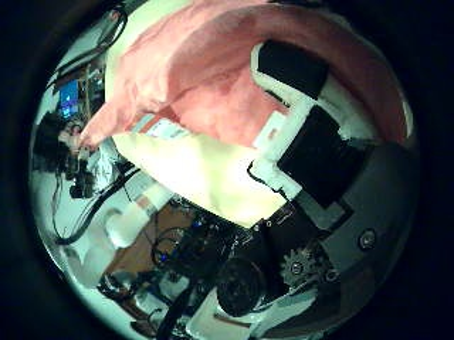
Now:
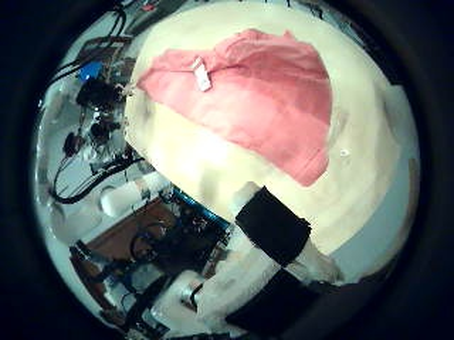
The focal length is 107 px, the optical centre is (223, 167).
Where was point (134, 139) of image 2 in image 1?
[125, 149]
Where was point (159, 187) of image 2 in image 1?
[165, 200]
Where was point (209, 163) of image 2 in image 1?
[220, 174]
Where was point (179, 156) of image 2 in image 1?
[178, 166]
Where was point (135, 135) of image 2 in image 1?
[125, 145]
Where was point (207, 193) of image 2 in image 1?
[223, 205]
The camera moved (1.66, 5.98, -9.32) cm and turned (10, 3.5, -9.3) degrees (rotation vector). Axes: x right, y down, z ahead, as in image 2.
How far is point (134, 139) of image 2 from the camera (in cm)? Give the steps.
Match in image 1: (125, 149)
Lens distortion: too large to triangulate
Depth by eye ≈ 47.2 cm
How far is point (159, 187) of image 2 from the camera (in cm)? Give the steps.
Match in image 1: (165, 200)
Lens distortion: too large to triangulate
Depth by eye ≈ 43.3 cm
